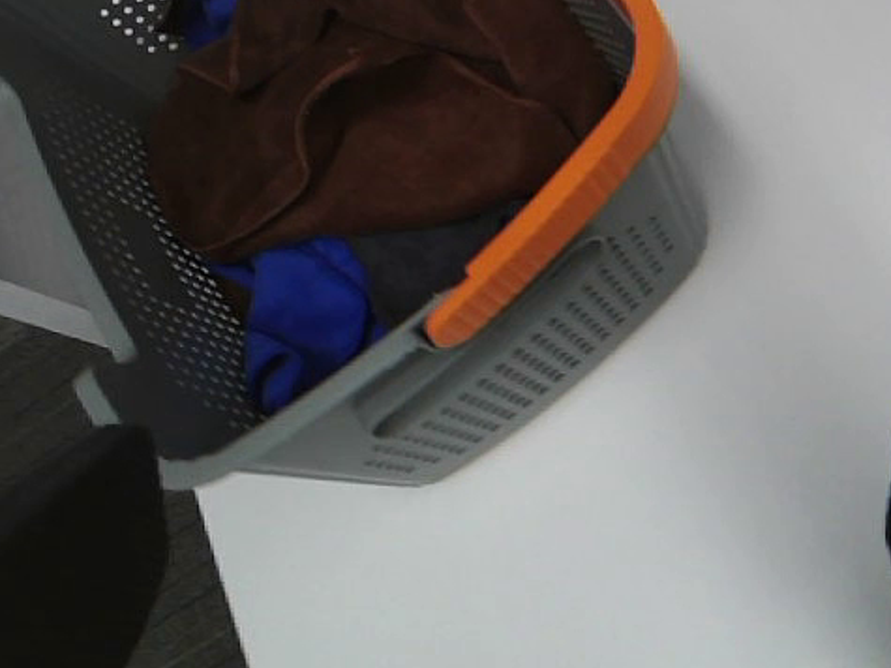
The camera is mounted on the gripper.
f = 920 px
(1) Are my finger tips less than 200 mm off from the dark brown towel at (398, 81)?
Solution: no
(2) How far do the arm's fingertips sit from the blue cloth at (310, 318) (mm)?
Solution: 379
